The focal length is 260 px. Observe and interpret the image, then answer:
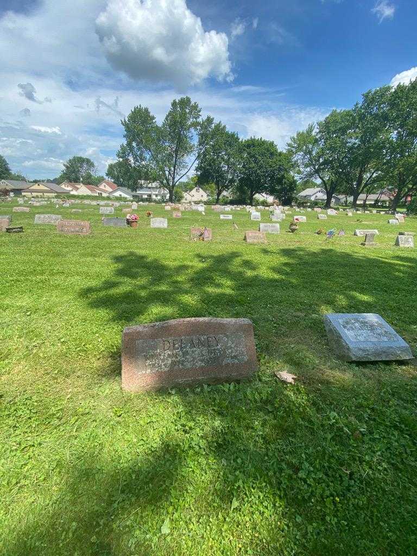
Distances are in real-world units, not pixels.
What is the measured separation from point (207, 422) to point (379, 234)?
1769 cm

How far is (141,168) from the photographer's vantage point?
165 feet

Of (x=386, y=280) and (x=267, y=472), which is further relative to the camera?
(x=386, y=280)

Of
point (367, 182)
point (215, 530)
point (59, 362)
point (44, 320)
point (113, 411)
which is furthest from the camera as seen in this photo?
point (367, 182)

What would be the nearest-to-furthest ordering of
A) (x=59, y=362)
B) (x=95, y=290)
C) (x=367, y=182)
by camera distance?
(x=59, y=362) < (x=95, y=290) < (x=367, y=182)

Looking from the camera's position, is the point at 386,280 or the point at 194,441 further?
the point at 386,280

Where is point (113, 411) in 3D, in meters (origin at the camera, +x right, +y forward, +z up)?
(-1.02, 2.74, -1.43)

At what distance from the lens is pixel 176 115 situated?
45.5 metres

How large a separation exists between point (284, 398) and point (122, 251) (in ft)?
26.0

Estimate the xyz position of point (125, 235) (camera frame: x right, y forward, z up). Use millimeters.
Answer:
(-4073, 12555, 2096)

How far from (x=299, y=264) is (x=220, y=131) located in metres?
49.8

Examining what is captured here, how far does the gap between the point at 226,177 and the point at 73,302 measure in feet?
178

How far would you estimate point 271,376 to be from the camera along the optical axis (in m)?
3.31

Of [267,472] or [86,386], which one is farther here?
[86,386]

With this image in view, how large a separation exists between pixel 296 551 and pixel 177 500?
34.5 inches

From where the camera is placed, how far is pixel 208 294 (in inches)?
227

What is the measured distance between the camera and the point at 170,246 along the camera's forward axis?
34.0 feet

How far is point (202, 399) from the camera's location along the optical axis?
9.63ft

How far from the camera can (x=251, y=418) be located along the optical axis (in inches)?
106

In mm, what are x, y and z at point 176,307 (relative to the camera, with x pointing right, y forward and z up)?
(-638, 5043, -574)

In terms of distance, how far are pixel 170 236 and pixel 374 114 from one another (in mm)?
48160

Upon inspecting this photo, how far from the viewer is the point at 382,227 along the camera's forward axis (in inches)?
817

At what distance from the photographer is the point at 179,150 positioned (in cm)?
4897
